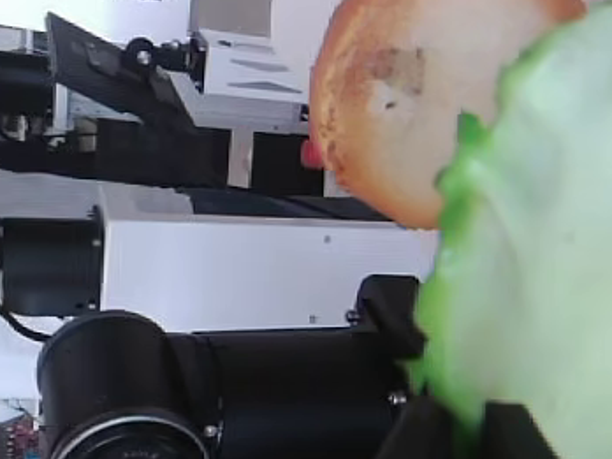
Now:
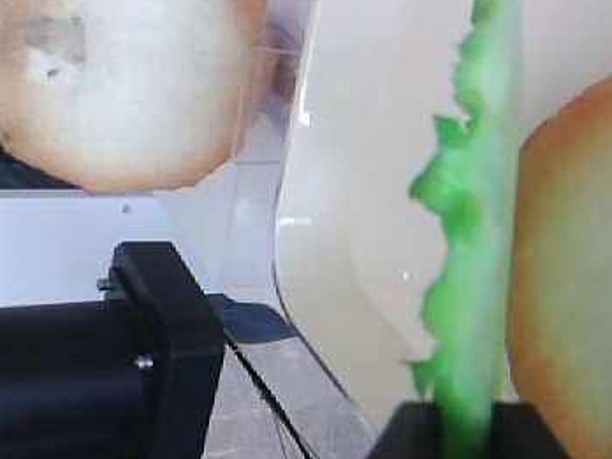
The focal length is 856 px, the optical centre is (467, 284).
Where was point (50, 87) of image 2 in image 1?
[386, 119]
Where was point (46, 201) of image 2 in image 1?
[254, 228]
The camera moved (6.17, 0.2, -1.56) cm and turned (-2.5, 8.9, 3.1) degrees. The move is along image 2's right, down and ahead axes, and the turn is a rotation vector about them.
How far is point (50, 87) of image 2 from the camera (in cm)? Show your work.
Match in image 1: (386, 119)
Lens distortion: small
Corrected for the turn = (386, 119) rotated by (2.5, -8.9, -3.1) degrees = (237, 83)
Disparity in x = 237 − 50 = 187 px
Pixels from centre = 237 − 467 = -230 px
Depth = (focal length × move right − pixels from centre × move ahead) / disparity = (856 × 6.17 − (-230) × (-1.56)) / 187 = (5281.52 − 358.8) / 187 = 4922.72 / 187 = 26.3 cm
